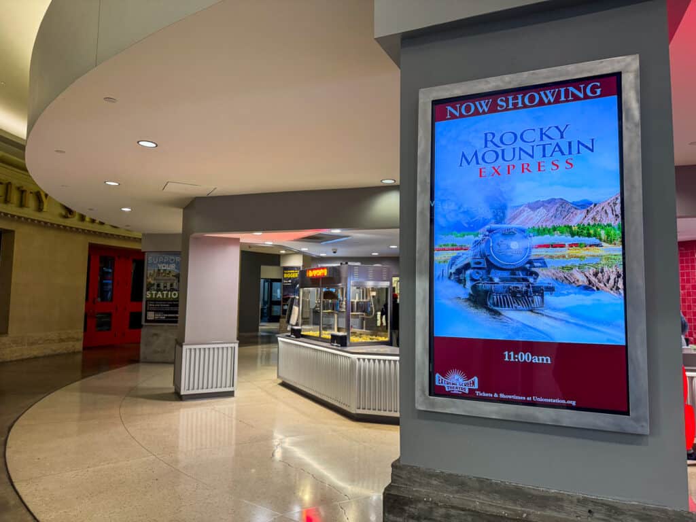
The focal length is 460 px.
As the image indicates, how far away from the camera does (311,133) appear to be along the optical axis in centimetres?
368

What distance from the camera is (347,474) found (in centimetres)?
391

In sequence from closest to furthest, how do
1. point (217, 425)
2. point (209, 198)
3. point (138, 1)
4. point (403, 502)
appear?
point (403, 502) → point (138, 1) → point (217, 425) → point (209, 198)

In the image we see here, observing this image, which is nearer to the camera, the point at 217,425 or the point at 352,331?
the point at 217,425

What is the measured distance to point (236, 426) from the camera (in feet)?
17.5

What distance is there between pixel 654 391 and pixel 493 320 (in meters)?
0.43

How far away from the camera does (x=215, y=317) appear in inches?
277

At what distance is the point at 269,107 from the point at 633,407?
9.07 ft

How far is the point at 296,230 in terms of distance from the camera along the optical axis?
584 centimetres

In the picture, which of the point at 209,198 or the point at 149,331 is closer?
the point at 209,198

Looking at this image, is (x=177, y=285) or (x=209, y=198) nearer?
(x=209, y=198)

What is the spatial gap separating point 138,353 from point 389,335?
7706mm

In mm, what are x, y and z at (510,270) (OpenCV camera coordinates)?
(480, 29, 1345)

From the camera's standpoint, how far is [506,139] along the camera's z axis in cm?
139

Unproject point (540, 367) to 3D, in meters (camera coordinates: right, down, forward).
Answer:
(0.55, 0.30, 1.29)

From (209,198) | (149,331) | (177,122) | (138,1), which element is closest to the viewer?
(138,1)

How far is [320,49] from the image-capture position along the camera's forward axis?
240 cm

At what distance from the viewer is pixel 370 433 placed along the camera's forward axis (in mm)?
5098

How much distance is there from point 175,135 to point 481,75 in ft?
9.78

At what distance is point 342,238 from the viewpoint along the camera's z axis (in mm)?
9289

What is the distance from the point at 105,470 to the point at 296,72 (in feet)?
12.0

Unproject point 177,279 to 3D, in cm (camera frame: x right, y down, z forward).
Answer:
(-388, 41, 1034)

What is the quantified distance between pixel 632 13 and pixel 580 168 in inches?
18.3
